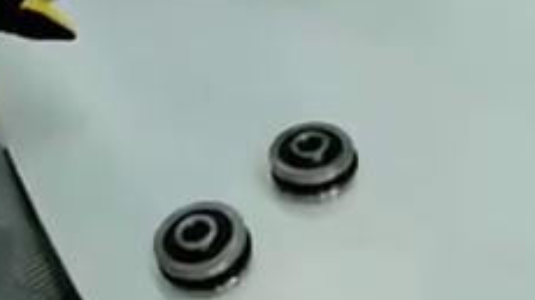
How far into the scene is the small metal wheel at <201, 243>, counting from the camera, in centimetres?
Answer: 20.6
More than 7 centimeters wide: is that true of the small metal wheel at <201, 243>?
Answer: No
